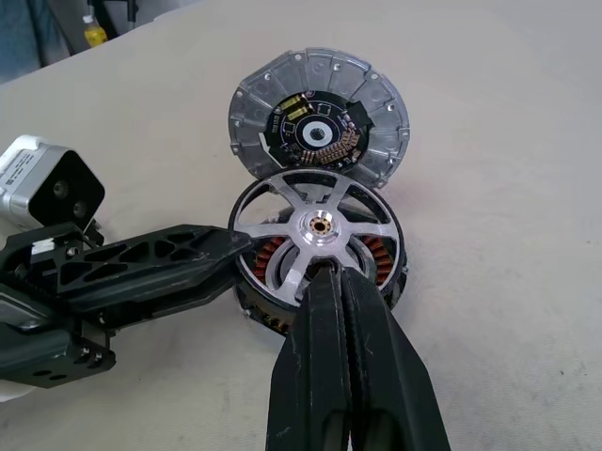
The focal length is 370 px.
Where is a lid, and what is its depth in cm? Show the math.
Location: (316, 108)
Edges: (230, 108), (408, 122)
Size in pixels = sqrt((408 - 230)^2 + (122 - 108)^2) = 179 px
True size ≈ 8.6 cm
Depth = focal length * true size / size in pixels = 370 * 8.6 / 179 = 17.8 cm
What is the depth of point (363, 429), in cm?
6.1
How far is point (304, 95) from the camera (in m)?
0.18
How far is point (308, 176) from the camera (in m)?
0.20
